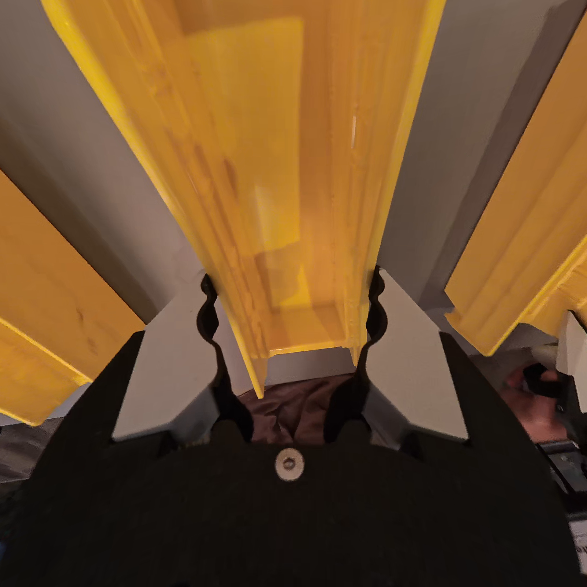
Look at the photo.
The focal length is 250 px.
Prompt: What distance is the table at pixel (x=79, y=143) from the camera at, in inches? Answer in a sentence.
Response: It's about 7.5 in away.

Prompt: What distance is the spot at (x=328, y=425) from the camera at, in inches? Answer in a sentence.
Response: It's about 20.2 in away.

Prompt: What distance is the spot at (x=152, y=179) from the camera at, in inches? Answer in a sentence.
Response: It's about 3.5 in away.

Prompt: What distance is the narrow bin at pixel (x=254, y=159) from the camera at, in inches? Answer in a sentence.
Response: It's about 7.1 in away.

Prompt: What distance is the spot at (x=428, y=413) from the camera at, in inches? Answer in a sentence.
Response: It's about 2.5 in away.

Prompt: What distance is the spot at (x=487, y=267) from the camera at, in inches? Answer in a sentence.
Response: It's about 9.7 in away.

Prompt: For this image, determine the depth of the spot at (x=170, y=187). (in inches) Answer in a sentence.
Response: The spot at (x=170, y=187) sits about 3.7 in away.

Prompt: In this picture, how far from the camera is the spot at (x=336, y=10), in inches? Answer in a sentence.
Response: It's roughly 4.9 in from the lens.

